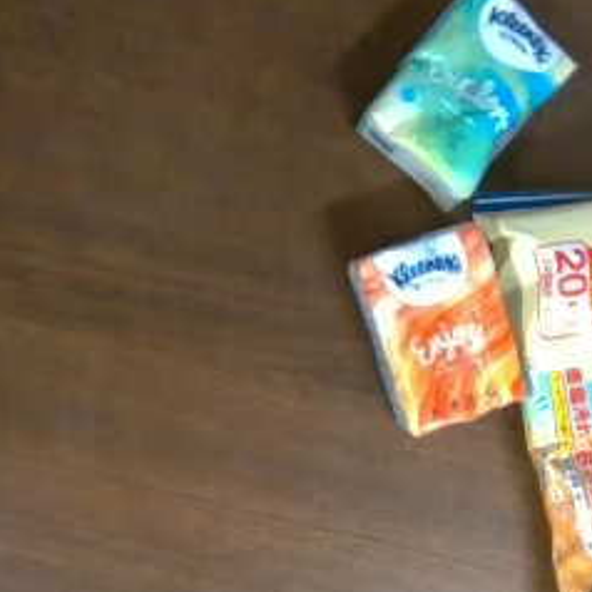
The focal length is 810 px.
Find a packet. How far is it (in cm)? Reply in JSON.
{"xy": [488, 65], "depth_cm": 31.5}
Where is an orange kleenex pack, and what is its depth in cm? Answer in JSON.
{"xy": [429, 292], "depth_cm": 31.9}
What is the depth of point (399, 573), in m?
0.354
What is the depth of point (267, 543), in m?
0.347
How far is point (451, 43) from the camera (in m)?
0.316
